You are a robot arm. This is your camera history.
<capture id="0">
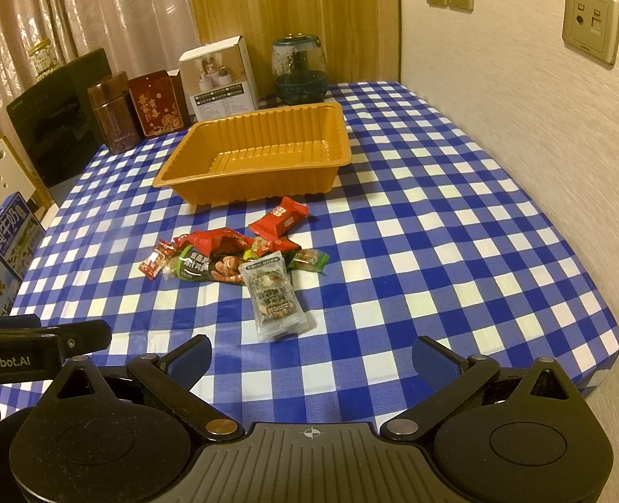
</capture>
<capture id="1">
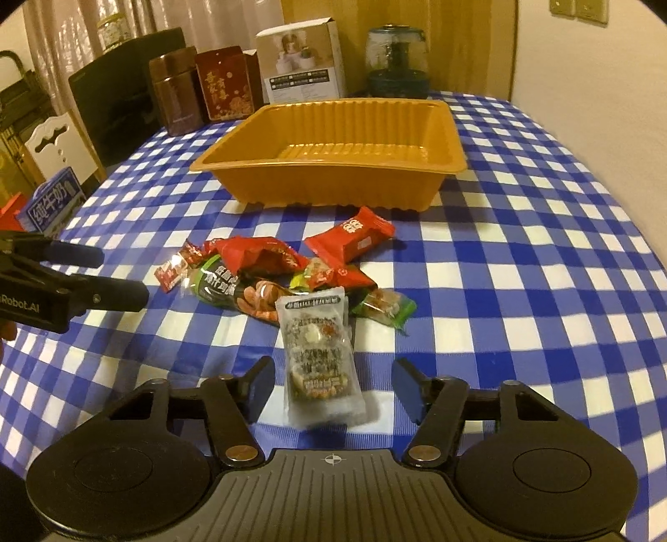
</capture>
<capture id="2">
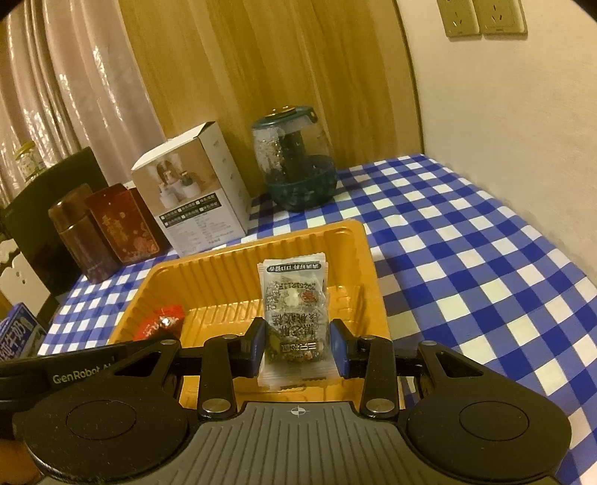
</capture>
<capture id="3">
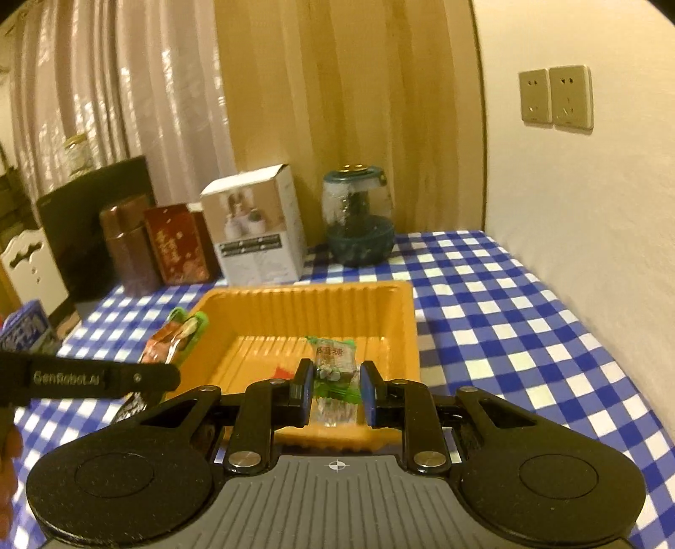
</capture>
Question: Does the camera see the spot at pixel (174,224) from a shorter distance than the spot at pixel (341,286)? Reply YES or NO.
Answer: NO

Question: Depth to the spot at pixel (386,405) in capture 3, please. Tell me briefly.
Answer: Around 0.095m.

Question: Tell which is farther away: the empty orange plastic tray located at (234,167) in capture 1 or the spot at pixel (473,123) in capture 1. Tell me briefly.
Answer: The spot at pixel (473,123) in capture 1 lies farther out.

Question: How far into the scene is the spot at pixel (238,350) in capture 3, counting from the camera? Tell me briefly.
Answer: Maybe 0.403m.

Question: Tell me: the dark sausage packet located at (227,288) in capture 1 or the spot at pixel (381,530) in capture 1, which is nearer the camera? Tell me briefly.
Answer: The spot at pixel (381,530) in capture 1.

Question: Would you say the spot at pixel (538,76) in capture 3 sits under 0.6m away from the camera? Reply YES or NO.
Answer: YES

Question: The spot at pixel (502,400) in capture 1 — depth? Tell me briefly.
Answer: 0.072m.

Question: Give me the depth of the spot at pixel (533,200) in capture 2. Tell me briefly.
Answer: 0.269m or so.

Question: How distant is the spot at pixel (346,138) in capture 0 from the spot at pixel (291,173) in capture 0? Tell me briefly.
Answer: Just about 0.094m.

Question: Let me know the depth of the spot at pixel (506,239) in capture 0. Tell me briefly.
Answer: Approximately 0.334m.

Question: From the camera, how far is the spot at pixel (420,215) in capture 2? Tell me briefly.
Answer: Roughly 0.373m.

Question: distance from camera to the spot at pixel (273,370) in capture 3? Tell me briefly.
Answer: The spot at pixel (273,370) in capture 3 sits about 0.364m away.

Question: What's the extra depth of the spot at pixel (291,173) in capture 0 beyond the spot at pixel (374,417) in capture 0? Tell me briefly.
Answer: Around 0.166m, I think.

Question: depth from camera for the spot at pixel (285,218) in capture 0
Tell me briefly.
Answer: 0.366m from the camera.

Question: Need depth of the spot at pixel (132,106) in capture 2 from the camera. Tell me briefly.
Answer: Approximately 1.094m.

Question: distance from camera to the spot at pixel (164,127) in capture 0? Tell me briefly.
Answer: 0.652m from the camera.

